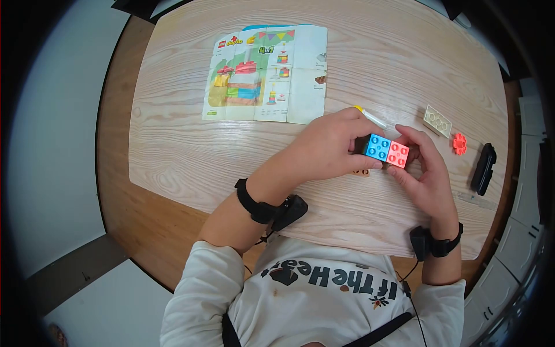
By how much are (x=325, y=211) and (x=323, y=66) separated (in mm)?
251

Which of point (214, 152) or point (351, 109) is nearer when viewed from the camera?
point (351, 109)

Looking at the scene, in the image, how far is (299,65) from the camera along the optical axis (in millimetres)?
250

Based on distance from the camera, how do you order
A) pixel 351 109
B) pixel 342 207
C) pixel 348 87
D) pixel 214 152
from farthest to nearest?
pixel 214 152 > pixel 342 207 > pixel 348 87 > pixel 351 109

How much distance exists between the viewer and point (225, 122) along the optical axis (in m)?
0.309

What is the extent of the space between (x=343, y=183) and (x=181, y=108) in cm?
36.8

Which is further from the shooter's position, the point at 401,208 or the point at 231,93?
the point at 231,93

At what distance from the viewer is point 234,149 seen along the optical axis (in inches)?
12.50

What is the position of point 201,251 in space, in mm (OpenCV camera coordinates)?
(-130, 112, 259)

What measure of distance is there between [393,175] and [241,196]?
0.750 ft

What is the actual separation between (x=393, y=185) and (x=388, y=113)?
0.124 meters

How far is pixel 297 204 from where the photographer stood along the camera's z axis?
0.270 m

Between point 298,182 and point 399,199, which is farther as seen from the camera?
point 399,199

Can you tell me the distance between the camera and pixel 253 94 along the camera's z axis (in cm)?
28.5

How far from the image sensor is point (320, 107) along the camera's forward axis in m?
0.264

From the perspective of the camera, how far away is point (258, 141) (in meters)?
0.305

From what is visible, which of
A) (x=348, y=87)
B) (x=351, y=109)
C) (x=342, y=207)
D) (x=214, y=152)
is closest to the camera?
(x=351, y=109)

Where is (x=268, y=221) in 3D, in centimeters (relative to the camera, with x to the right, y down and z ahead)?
(-1.8, 5.6, 26.2)

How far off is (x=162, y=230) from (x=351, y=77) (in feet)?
6.421

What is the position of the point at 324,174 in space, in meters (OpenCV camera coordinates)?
(0.055, -0.011, 0.215)

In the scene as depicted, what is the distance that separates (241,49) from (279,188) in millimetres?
278

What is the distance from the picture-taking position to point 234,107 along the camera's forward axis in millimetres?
299

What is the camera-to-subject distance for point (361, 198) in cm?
28.1
